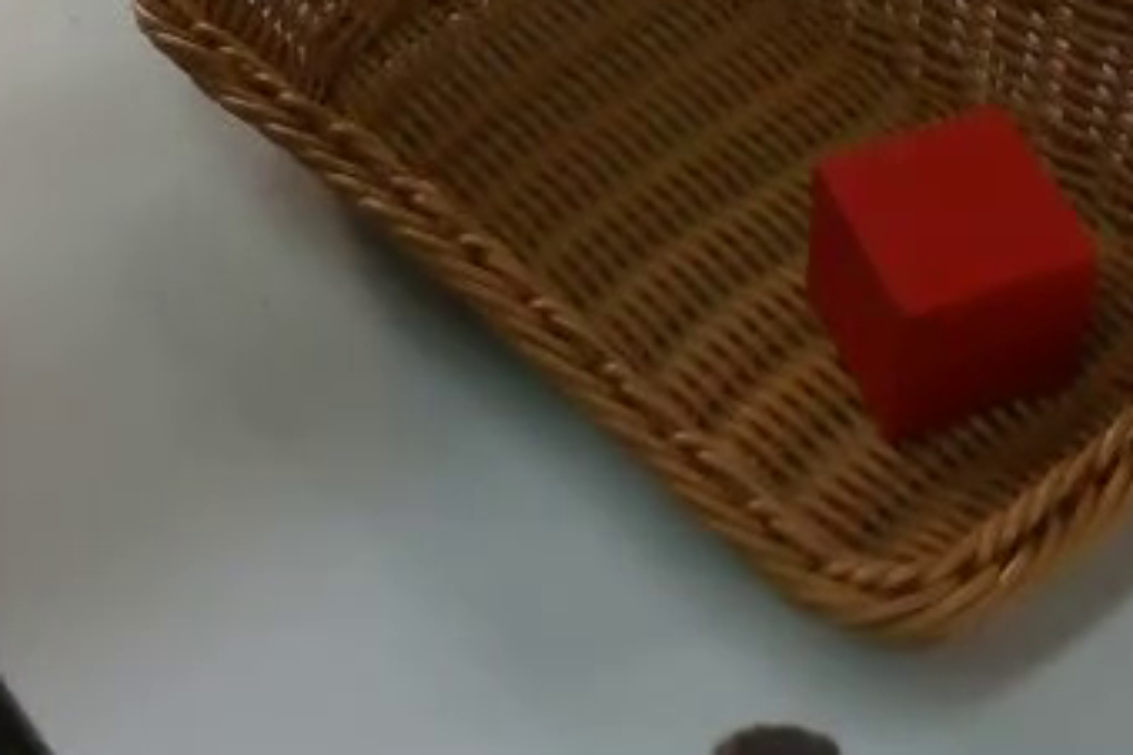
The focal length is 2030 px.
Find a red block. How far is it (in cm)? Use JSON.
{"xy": [950, 282], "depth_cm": 44.5}
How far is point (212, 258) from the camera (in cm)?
53.8
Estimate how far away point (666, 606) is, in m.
0.46
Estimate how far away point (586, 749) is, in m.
0.44
